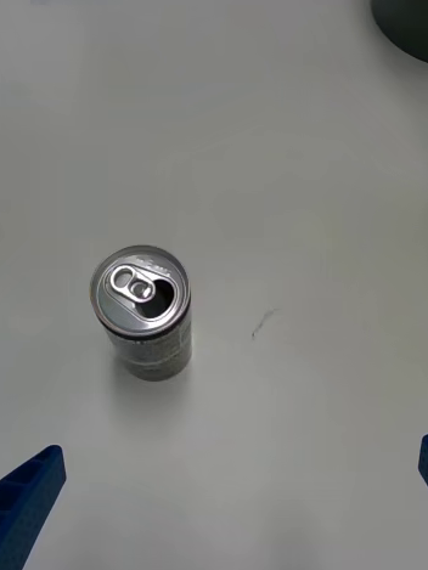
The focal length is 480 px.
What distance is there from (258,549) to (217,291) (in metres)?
0.18

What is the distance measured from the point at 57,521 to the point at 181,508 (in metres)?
0.07

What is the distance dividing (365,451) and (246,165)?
0.25 m

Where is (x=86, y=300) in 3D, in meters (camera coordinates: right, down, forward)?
(-0.091, 0.012, 0.347)

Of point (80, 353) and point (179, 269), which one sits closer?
point (179, 269)

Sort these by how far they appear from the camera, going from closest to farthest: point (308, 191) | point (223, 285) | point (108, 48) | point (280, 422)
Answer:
point (280, 422)
point (223, 285)
point (308, 191)
point (108, 48)

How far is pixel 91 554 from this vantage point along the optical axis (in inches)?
10.83

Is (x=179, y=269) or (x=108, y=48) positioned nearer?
(x=179, y=269)

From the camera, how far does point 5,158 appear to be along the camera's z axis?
1.301 feet

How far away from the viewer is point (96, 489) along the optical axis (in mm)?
292

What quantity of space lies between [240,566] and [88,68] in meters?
0.42

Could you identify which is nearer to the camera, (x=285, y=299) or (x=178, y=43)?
(x=285, y=299)

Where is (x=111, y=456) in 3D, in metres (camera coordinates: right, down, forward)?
(-0.066, 0.109, 0.301)

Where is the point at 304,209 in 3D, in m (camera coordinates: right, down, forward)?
(0.075, -0.062, 0.397)

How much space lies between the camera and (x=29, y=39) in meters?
0.45

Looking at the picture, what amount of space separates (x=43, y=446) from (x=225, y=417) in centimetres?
11.8

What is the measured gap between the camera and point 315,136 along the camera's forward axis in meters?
0.43

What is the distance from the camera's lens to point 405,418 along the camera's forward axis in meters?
0.33

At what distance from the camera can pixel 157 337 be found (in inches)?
9.71

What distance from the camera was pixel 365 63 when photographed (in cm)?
47.5

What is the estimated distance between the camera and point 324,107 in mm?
447

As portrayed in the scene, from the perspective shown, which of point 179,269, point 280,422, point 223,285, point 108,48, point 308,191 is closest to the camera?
point 179,269

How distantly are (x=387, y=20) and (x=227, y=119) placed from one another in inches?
8.22
